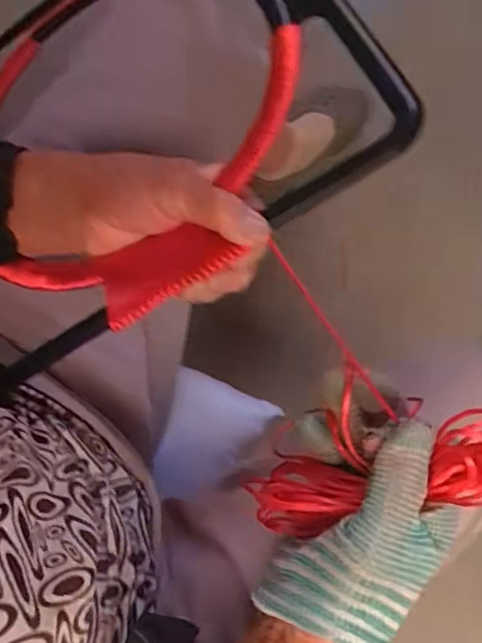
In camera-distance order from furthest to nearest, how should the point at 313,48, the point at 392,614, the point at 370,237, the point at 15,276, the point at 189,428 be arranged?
1. the point at 370,237
2. the point at 313,48
3. the point at 189,428
4. the point at 15,276
5. the point at 392,614

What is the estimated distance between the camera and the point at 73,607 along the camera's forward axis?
0.841ft

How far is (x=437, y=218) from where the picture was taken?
3.184 feet

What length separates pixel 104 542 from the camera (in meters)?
0.319

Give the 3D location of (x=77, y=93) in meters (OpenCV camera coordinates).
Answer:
(-0.148, -0.205, 0.563)

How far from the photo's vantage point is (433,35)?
0.693 m

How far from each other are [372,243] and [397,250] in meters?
0.046

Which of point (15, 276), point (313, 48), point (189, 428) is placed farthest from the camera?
point (313, 48)

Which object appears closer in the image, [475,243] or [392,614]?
[392,614]

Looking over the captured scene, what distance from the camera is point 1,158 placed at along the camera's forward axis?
321 mm

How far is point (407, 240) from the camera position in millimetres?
1016

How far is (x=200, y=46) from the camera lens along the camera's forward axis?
0.500m

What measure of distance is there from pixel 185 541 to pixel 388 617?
17.3cm

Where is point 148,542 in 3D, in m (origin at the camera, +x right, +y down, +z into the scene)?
(-0.058, 0.140, 0.354)

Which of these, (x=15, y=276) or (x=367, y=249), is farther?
(x=367, y=249)

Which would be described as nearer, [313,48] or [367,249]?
[313,48]

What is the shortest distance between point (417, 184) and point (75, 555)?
834mm

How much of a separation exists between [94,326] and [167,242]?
70 millimetres

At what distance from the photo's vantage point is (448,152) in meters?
0.885

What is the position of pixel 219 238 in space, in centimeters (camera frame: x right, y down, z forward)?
(-1.1, -4.5, 32.9)

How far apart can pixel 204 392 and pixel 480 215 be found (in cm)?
62.1

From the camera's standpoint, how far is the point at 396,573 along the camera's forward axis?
0.780 feet

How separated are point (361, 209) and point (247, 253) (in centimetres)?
73.7
